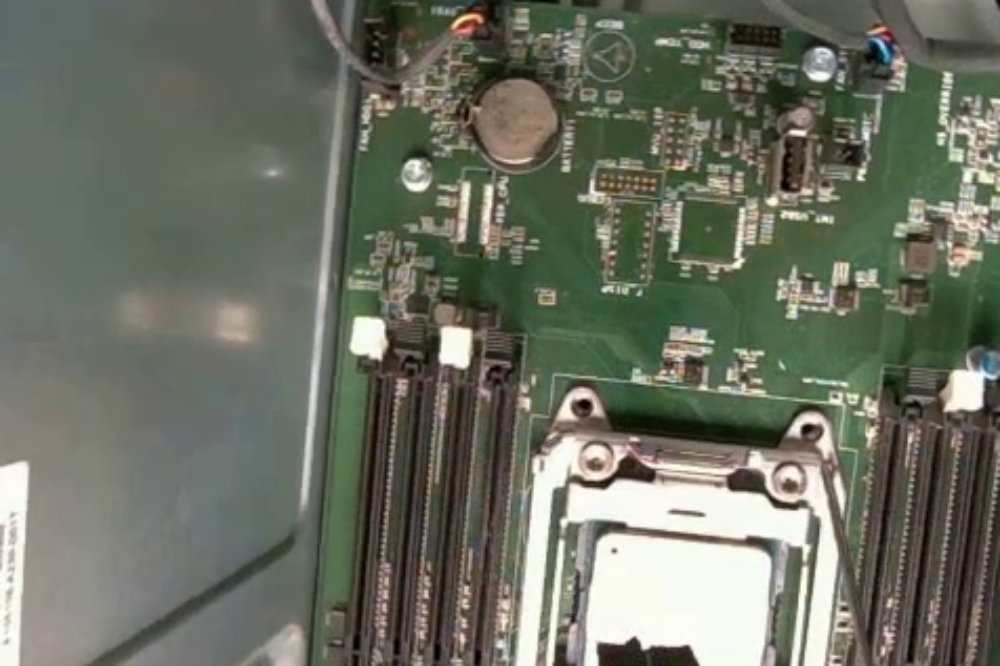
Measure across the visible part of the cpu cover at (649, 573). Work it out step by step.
Actual span ≈ 7.8 cm
Edges: (522, 558), (837, 597)
Span in the image = √((837 - 522)² + (597 - 558)²) = 317 px
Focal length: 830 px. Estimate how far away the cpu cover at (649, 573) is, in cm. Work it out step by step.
Distance = focal length × actual span / span in the image = 830 × 7.8 / 317 = 20.4 cm
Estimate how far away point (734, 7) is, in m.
0.214
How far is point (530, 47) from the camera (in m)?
0.203
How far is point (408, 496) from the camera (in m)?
0.205
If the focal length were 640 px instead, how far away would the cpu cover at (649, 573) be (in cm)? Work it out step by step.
Distance = focal length × actual span / span in the image = 640 × 7.8 / 317 = 15.7 cm
